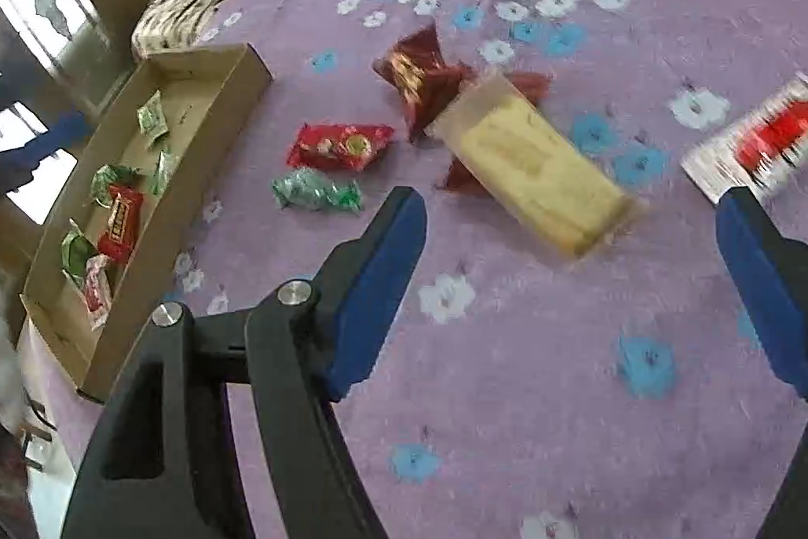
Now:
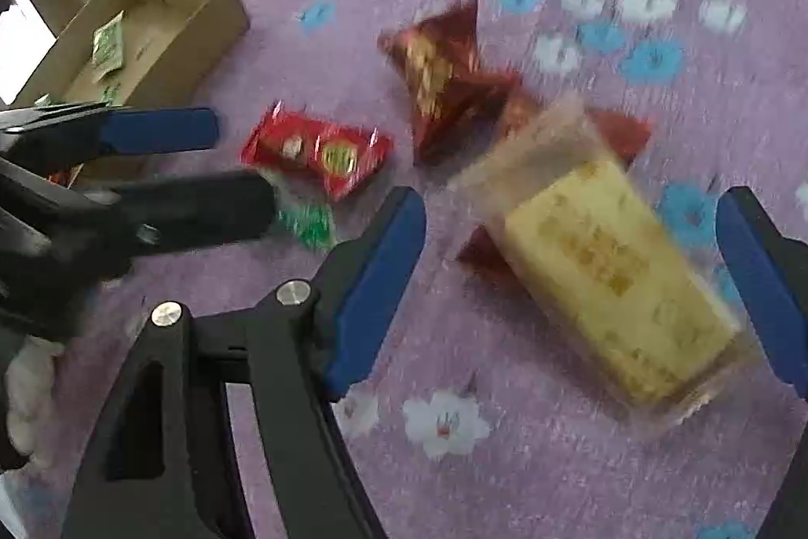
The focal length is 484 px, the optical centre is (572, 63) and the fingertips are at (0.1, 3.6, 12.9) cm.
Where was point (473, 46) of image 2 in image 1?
[437, 54]
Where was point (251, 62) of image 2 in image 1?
[279, 104]
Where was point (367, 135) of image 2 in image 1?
[374, 128]
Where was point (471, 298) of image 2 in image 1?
[455, 210]
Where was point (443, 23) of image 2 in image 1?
[413, 42]
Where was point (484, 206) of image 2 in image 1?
[451, 138]
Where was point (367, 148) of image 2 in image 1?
[376, 136]
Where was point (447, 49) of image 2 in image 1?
[419, 59]
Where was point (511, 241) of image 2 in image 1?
[468, 156]
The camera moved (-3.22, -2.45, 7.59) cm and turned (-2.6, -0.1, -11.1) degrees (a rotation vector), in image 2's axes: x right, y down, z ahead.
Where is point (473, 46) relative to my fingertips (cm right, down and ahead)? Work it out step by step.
Same point in image 1: (437, 54)
Lens distortion: small
With the camera's turn undone = (437, 54) rotated by (2.6, 0.1, 11.1) degrees = (444, 6)
Parallax in y = 6 - 46 = -40 px
Pixels from centre = 6 - 63 = -57 px
Depth = (focal length * move down - pixels from centre * move ahead) / parallax = (484 * (-2.45) - (-57) * 7.59) / (-40) = (-1185.8 - (-432.63)) / (-40) = -753.17 / (-40) = 18.8 cm
Right of the camera = (x - centre x) * depth / focal length = (473 - 572) * 18.8 / 484 = -3.8 cm
Down from the camera = (y - centre y) * depth / focal length = (46 - 63) * 18.8 / 484 = -0.7 cm
Offset = (right, down, depth) - fingertips = (-3.8, -0.7, 18.8) - (0.1, 3.6, 12.9) = (-3.9, -4.3, 5.9) cm
If I closed now, would that point be between the fingertips? no
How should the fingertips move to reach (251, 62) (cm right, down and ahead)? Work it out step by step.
Same point in image 1: (279, 104)
Lens distortion: too large to triangulate
Depth by eye: about 22.3 cm
Right of the camera: about -17.6 cm
Down from the camera: about -0.1 cm
Offset = (right, down, depth) - fingertips = (-17.6, -0.1, 22.3) - (0.1, 3.6, 12.9) = (-17.7, -3.7, 9.4) cm
If I closed now, would that point be between the fingertips? no
